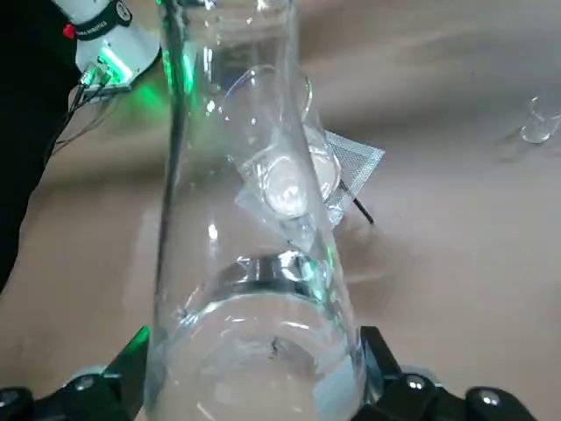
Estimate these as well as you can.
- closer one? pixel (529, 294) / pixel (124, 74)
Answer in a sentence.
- That would be pixel (529, 294).
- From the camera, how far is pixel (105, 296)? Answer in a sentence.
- That's 55.4 centimetres.
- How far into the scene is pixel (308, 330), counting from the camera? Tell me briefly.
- About 15.1 centimetres.
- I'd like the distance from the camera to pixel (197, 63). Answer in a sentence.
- I'd estimate 34.1 centimetres.
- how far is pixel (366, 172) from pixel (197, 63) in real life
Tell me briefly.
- Looks like 20.3 centimetres.
